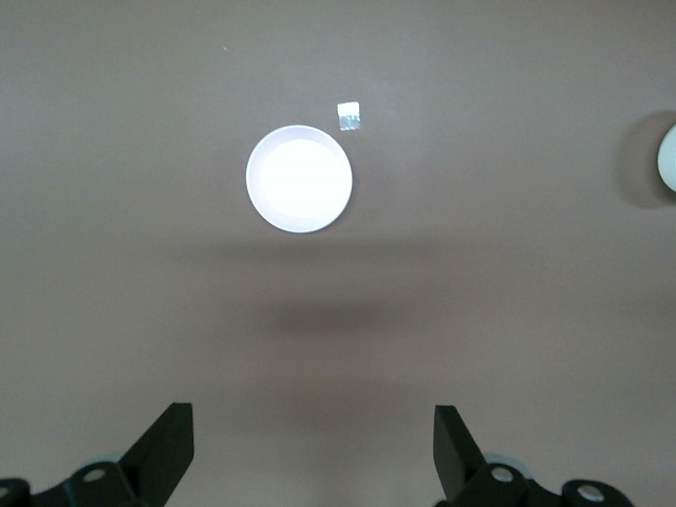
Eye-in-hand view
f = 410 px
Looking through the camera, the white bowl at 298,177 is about 504 mm away.
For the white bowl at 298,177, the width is 130 mm.
